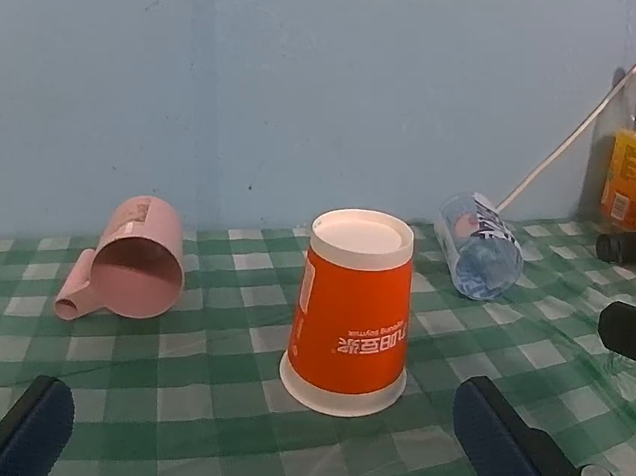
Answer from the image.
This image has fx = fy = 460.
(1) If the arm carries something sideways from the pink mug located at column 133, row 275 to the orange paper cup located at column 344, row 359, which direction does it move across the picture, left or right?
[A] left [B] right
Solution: B
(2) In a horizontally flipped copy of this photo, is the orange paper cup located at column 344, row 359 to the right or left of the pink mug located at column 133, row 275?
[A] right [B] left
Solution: B
